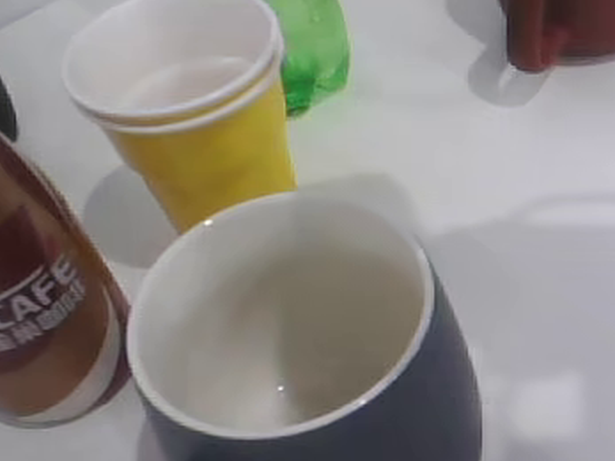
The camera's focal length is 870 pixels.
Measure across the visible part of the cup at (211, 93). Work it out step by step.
Actual span ≈ 5.9 cm
Edge pixels: (107, 134), (279, 67)
Span in the image = √((279 - 107)² + (134 - 67)²) = 185 px
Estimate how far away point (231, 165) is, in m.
0.298
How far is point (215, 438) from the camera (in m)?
0.196
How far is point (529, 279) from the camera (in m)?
0.319
